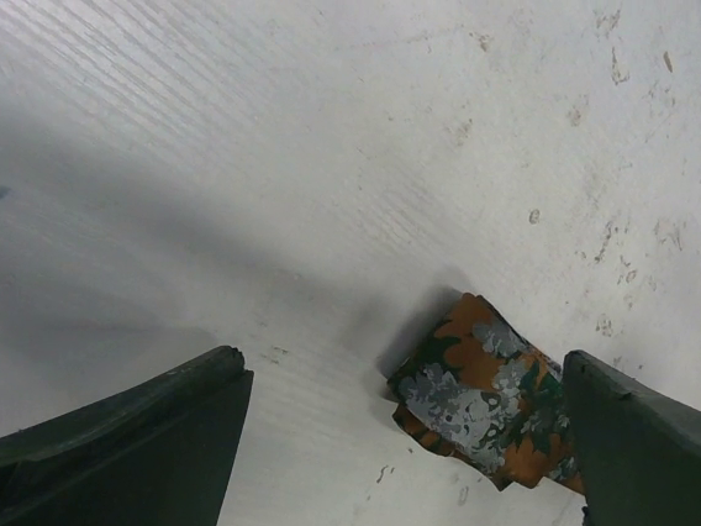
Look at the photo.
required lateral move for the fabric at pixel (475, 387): Right.
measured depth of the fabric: 8 inches.
